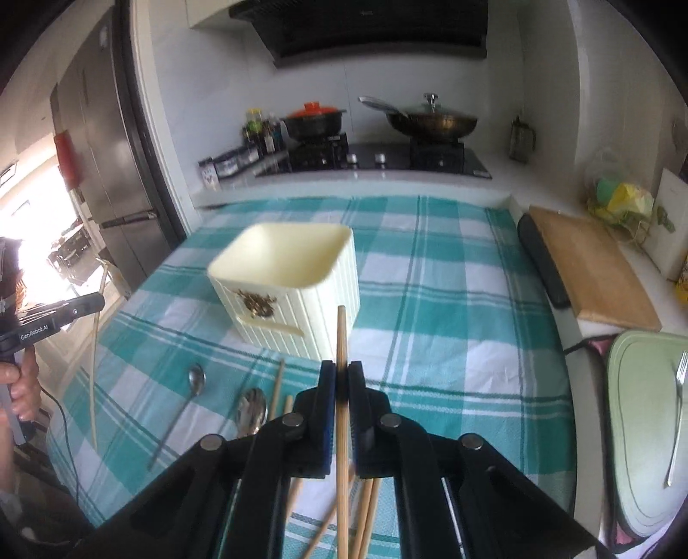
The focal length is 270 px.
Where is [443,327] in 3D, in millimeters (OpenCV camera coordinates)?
(141, 40, 342)

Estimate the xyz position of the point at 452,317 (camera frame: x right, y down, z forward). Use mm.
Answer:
(160, 28, 352)

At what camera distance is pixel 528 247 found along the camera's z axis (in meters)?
0.408

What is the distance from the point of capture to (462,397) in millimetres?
266

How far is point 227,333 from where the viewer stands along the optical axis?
38.5 centimetres

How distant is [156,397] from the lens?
0.304 metres

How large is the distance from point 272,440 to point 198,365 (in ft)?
1.092

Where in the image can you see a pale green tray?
(644, 429)

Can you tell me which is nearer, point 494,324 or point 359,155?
point 494,324

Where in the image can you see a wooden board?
(589, 275)

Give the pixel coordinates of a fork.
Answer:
(679, 410)

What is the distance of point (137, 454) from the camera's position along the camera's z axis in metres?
0.233

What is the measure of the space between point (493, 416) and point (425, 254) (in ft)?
1.012

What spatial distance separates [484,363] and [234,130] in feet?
4.104

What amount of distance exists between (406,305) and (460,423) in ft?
0.613

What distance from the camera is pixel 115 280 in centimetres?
154.5

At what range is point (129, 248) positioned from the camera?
109.9cm

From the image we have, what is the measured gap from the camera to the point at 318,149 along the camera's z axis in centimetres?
84.6

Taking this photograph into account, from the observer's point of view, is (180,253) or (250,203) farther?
(250,203)

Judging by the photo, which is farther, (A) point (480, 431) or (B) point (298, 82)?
(B) point (298, 82)
